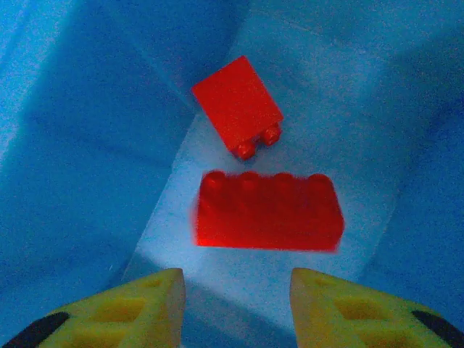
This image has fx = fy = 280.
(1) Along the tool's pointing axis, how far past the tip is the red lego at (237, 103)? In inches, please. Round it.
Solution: Approx. 3 inches.
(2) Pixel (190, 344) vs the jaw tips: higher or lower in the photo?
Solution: Lower.
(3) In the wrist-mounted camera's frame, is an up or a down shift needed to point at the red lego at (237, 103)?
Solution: Up.
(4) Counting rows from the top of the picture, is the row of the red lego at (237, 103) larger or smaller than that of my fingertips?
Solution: Smaller.
